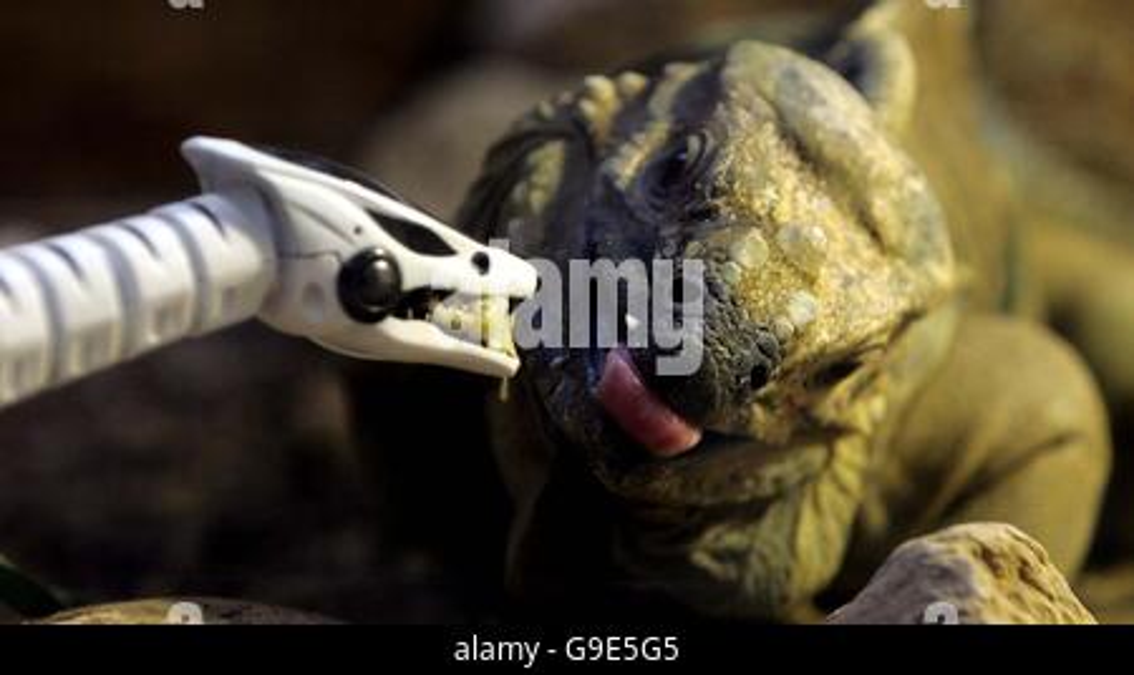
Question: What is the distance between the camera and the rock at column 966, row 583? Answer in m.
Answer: Estimated at 0.633 meters.

